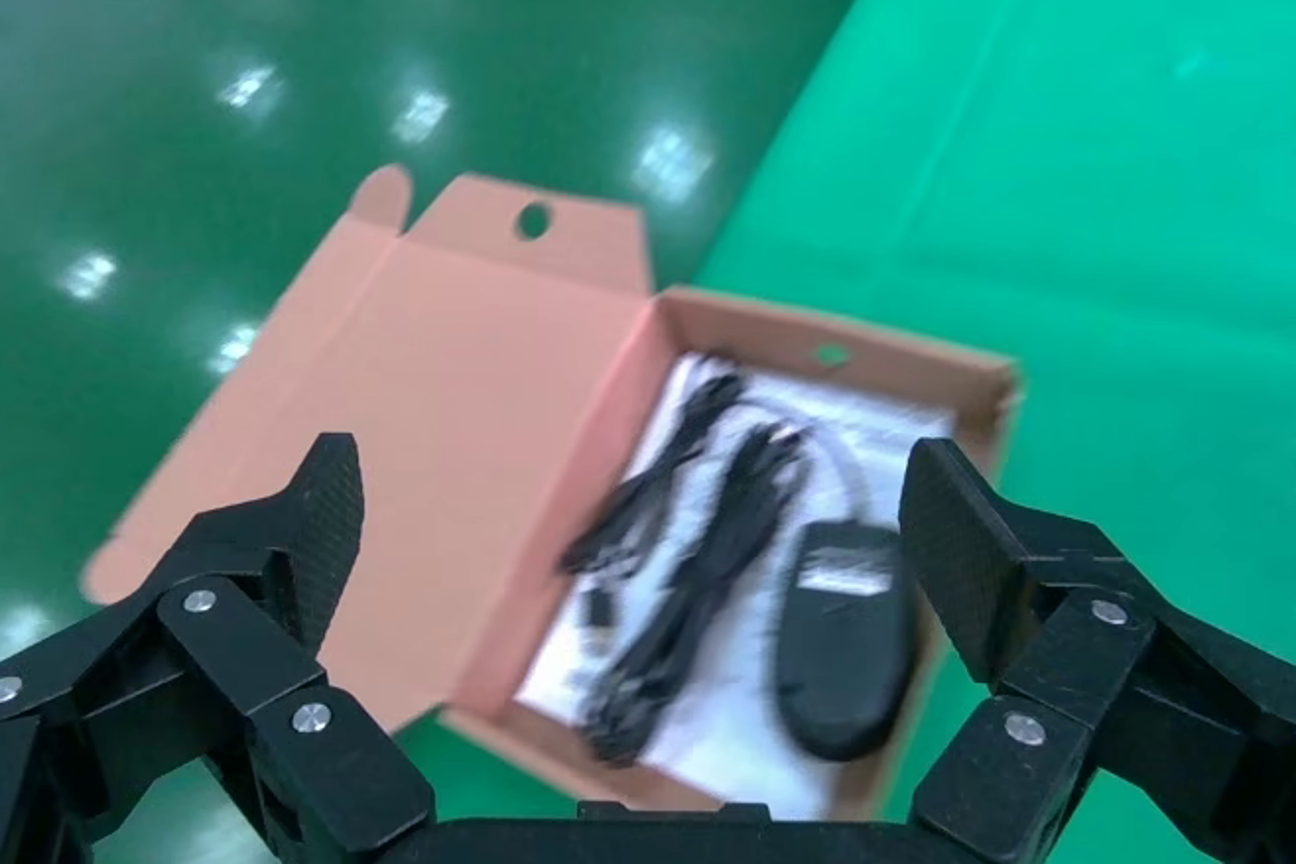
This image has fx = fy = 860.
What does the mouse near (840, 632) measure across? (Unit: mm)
58 mm
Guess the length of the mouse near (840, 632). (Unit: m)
Approximately 0.100 m.
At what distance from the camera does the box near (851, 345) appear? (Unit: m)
Looks like 0.402 m.
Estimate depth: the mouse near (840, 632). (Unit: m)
The mouse near (840, 632) sits about 0.358 m away.
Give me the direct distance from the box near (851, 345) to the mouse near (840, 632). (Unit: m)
They're about 0.133 m apart.
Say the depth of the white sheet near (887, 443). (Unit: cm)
The white sheet near (887, 443) sits about 40.4 cm away.
